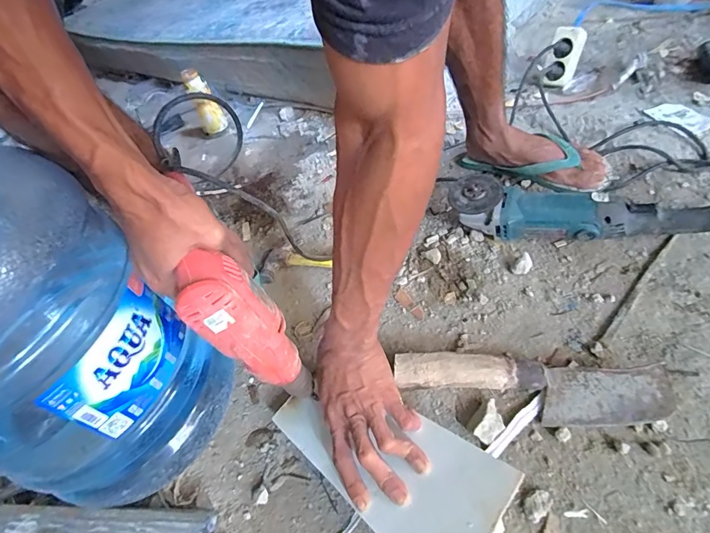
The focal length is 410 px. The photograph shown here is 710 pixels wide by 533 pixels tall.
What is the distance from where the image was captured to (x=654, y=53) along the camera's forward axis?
2.814ft

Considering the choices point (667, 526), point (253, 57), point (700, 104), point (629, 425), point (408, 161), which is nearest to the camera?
point (408, 161)

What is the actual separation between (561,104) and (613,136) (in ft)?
0.510

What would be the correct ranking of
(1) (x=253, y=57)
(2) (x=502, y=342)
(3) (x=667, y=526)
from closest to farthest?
(3) (x=667, y=526) < (2) (x=502, y=342) < (1) (x=253, y=57)

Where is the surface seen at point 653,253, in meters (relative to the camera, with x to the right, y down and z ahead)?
(0.402, -0.018, 0.566)

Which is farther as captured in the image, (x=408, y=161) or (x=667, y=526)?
(x=667, y=526)

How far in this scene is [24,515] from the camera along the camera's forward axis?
0.478 m

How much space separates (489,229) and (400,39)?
0.472 m

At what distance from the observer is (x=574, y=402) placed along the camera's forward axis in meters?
0.459

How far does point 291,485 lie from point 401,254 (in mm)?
319

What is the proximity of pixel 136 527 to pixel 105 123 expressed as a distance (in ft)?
1.397

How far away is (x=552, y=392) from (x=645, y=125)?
525 mm

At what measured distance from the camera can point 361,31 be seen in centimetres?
18.7

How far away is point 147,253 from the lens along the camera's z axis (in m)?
0.341

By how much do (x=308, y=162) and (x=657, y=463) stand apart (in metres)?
0.792

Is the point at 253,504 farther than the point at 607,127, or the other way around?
the point at 607,127

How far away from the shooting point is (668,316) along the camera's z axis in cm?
50.1

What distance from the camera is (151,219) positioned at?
327 millimetres

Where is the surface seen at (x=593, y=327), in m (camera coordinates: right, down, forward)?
(0.297, 0.076, 0.522)

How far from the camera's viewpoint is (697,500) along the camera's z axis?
1.276ft

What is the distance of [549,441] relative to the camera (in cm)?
45.1

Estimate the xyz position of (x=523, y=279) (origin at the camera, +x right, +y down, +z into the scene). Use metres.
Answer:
(0.237, 0.018, 0.588)

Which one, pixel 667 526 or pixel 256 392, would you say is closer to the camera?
pixel 667 526
